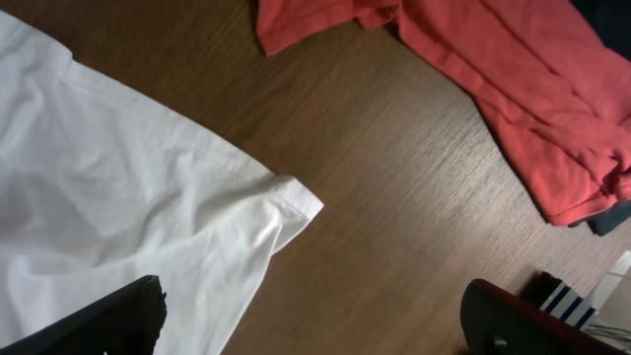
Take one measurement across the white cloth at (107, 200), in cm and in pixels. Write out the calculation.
Physical size ≈ 22.4 cm
Edge pixels: (31, 332), (163, 105)
Size in the image = sqrt((163 - 31)^2 + (332 - 105)^2) = 263 px
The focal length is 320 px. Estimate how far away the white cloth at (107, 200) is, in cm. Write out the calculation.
Depth = focal length * physical size / size in the image = 320 * 22.4 / 263 = 27.3 cm
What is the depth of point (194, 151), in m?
0.27
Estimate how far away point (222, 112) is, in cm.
26.7
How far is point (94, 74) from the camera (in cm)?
25.1
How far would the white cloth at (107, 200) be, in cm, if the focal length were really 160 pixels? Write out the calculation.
Depth = focal length * physical size / size in the image = 160 * 22.4 / 263 = 13.6 cm
